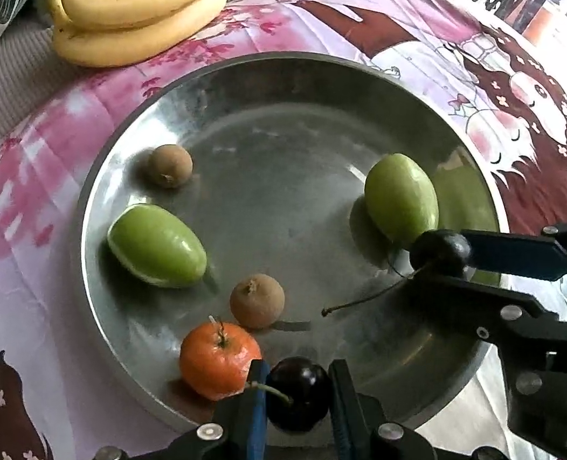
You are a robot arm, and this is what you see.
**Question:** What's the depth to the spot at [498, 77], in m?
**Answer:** 0.264m

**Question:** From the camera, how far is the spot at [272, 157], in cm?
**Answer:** 20.8cm

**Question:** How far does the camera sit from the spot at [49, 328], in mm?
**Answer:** 155mm

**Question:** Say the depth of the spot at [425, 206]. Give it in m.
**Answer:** 0.162m

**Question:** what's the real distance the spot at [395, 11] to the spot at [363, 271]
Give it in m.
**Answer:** 0.309m

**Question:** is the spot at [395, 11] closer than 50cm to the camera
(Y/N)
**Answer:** Y

